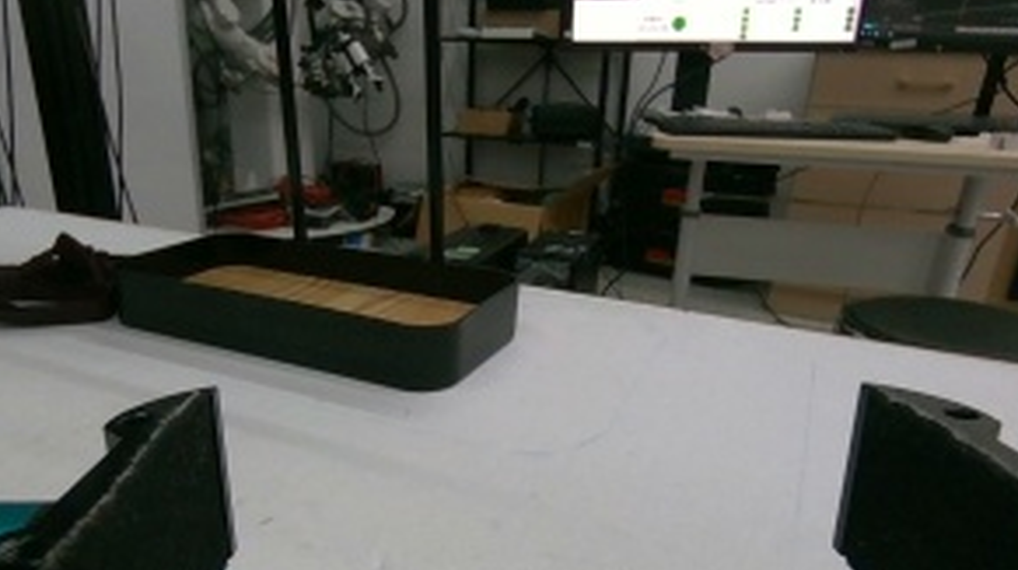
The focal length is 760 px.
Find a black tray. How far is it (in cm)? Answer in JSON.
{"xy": [390, 354], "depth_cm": 32.2}
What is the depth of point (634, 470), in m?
0.268
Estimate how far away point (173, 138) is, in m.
2.151
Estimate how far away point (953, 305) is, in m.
1.198
